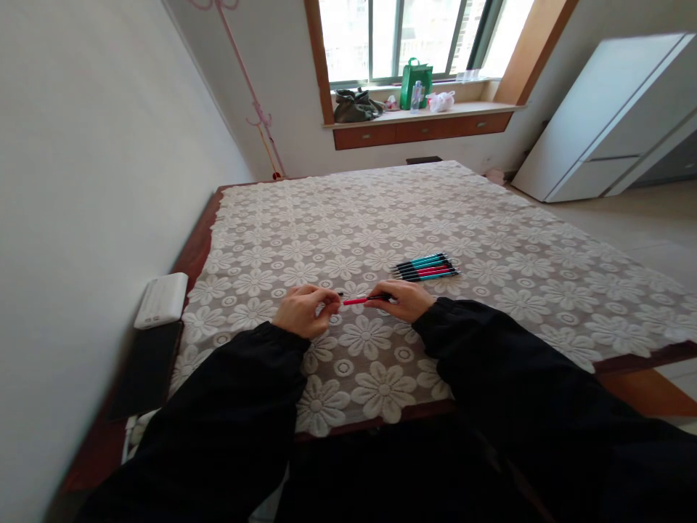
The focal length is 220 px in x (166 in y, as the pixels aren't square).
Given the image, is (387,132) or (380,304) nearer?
(380,304)

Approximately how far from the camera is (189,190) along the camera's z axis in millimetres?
714

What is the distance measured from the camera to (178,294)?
0.463 meters

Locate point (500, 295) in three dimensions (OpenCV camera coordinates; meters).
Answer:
(0.285, 0.085, 0.416)

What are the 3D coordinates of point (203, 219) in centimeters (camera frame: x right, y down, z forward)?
(-45.3, -17.5, 71.3)

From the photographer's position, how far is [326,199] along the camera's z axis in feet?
2.422

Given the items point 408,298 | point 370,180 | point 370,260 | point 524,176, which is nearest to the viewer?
point 408,298

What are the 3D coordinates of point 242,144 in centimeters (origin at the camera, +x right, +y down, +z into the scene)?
(-67.5, -98.3, 143.8)

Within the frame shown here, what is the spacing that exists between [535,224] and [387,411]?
636mm

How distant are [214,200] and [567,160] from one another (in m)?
2.177

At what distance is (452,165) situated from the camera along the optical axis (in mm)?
887

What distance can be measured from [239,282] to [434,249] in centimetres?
44.8

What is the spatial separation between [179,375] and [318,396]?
8.81 inches

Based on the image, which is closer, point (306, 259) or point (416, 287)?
point (416, 287)

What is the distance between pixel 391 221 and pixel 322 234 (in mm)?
193

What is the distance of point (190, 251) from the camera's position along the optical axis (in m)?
0.597

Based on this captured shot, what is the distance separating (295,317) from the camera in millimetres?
337

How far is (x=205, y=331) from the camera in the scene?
0.405 m

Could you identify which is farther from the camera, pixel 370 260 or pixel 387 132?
pixel 387 132

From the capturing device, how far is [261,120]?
1320 mm

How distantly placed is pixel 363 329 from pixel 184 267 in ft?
1.543

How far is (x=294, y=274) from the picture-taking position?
1.633 feet

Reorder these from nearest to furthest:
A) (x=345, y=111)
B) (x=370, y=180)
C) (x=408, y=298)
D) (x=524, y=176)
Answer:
(x=408, y=298) → (x=370, y=180) → (x=345, y=111) → (x=524, y=176)
